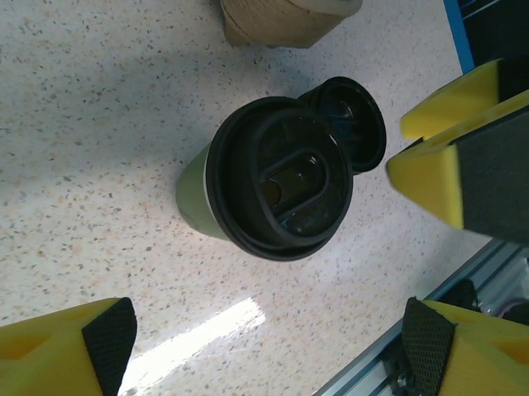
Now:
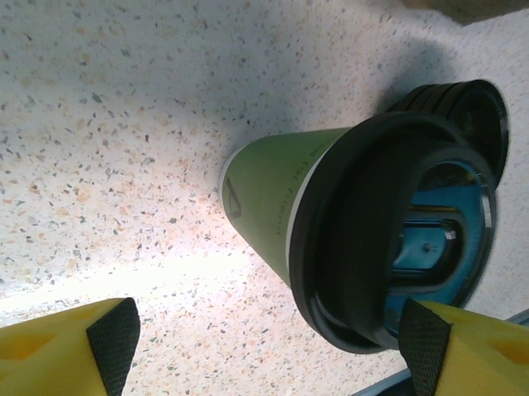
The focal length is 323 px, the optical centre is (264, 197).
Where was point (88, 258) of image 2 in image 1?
[93, 294]
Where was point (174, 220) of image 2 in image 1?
[150, 248]
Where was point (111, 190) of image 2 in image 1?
[95, 239]
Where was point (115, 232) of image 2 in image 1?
[107, 269]
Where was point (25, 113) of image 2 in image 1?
[21, 203]
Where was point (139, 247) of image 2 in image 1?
[129, 275]
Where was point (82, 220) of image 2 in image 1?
[80, 267]
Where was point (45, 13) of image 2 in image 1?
[19, 136]
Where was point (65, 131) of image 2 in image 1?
[51, 207]
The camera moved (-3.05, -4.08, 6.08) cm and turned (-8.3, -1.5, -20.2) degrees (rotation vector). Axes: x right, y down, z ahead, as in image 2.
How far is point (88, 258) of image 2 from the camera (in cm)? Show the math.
Match in image 1: (93, 294)
Lens distortion: small
Corrected for the turn = (93, 294) rotated by (8.3, 1.5, 20.2) degrees = (92, 184)
Shift in y = 184 - 258 = -74 px
Pixels from centre = 184 - 197 = -13 px
Depth = (focal length * move down - pixels from centre * move ahead) / shift = (323 * (-4.08) - (-13) * 6.08) / (-74) = (-1317.84 - (-79.04)) / (-74) = -1238.8 / (-74) = 16.7 cm
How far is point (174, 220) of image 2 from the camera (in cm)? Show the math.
Match in image 1: (150, 248)
Lens distortion: small
Corrected for the turn = (150, 248) rotated by (8.3, 1.5, 20.2) degrees = (157, 161)
Shift in y = 161 - 220 = -59 px
Pixels from centre = 161 - 197 = -36 px
Depth = (focal length * move down - pixels from centre * move ahead) / shift = (323 * (-4.08) - (-36) * 6.08) / (-59) = (-1317.84 - (-218.88)) / (-59) = -1098.96 / (-59) = 18.6 cm
